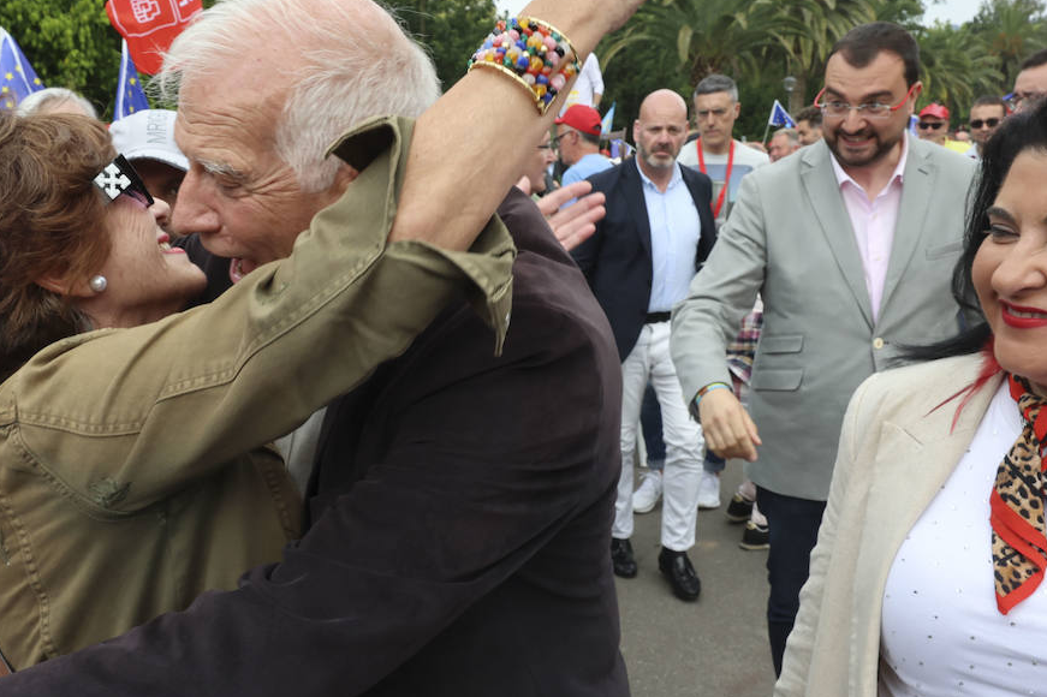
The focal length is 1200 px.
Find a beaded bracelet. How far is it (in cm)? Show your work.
Position in the image: (529, 57)
Edge pixels: (489, 35), (573, 82)
Apparent size = √((573 − 489)² + (82 − 35)²) = 96 px
Real size ≈ 6.3 cm
Depth = focal length × real size ÷ apparent size = 1200 × 6.3 ÷ 96 = 78.8 cm
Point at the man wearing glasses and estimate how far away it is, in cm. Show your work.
Position in the image: (827, 290)
Edge pixels: (772, 661), (900, 27)
Apparent size = √((900 − 772)² + (661 − 27)²) = 647 px
Real size ≈ 111.4 cm
Depth = focal length × real size ÷ apparent size = 1200 × 111.4 ÷ 647 = 206.6 cm
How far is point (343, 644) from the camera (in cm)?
81.5
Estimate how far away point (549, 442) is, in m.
0.855
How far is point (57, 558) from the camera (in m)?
0.875
